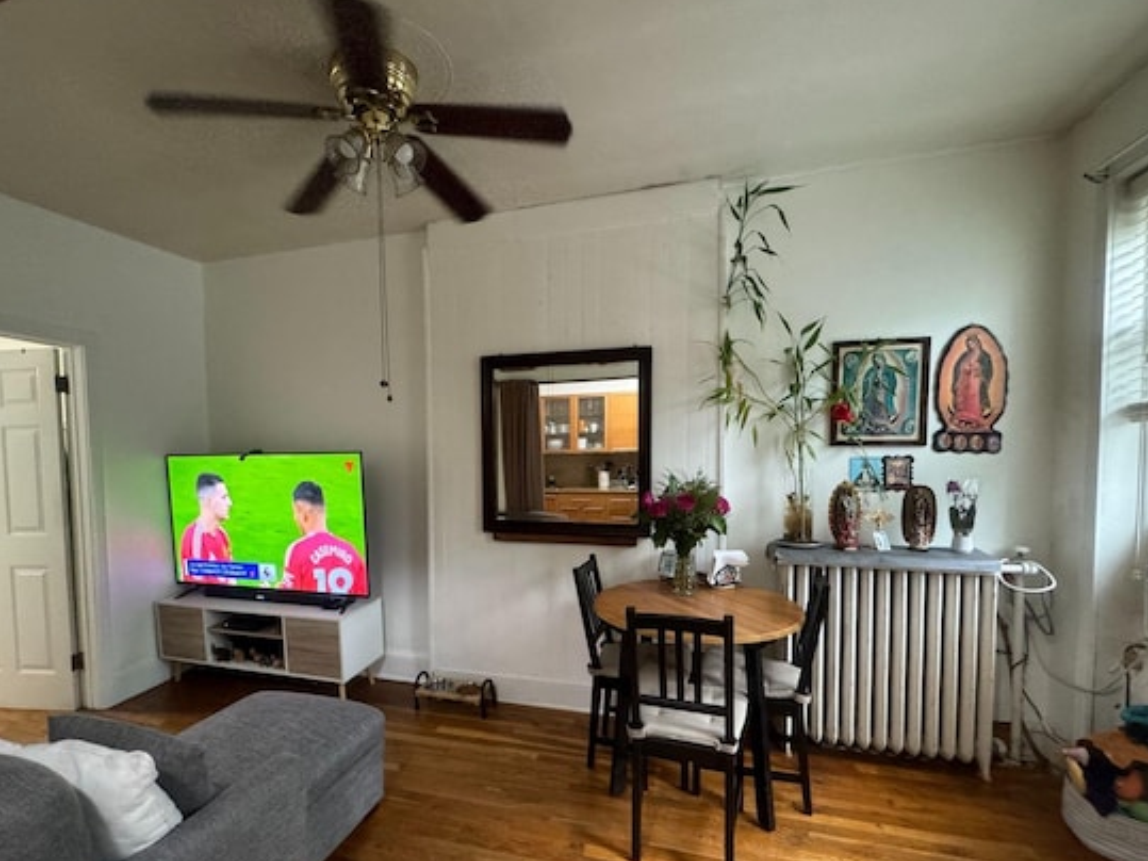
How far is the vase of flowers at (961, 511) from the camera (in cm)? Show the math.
Opposite edges: (961, 479), (961, 552)
True size ≈ 30.7 cm
Size in pixels = 552 − 479 = 73 px
Focal length ≈ 550 px
Depth = focal length × true size ÷ size in pixels = 550 × 30.7 ÷ 73 = 231.3 cm
